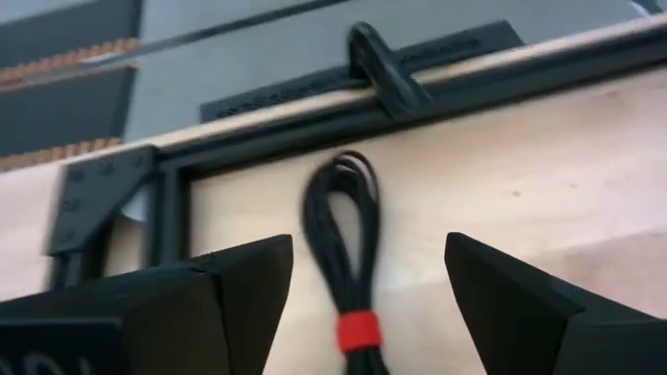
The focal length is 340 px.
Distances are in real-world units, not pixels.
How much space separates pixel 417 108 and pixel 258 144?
3.94 inches

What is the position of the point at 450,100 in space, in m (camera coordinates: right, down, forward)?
(0.070, -0.056, 0.207)

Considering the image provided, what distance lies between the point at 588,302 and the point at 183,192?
0.674 feet

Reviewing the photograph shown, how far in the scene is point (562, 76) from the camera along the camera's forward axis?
0.21m

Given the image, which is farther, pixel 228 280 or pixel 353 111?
pixel 353 111

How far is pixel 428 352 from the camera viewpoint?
16.2 centimetres

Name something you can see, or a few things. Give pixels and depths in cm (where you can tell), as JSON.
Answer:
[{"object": "black-and-red cable", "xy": [349, 250]}, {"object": "black frame rail", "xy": [444, 97], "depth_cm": 20.8}]

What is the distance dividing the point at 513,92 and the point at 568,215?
0.08 m

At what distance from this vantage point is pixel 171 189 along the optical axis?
7.99 inches

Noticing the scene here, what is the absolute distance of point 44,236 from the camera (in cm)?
20.2

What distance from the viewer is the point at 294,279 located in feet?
0.61

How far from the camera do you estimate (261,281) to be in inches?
3.03

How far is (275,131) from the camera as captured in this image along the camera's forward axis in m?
0.22

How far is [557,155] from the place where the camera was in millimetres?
197

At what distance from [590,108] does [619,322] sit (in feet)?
0.66

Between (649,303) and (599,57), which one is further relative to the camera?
(599,57)

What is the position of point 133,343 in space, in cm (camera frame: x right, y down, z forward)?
(-2.2, 1.7, 3.6)

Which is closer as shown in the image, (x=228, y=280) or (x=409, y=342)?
(x=228, y=280)
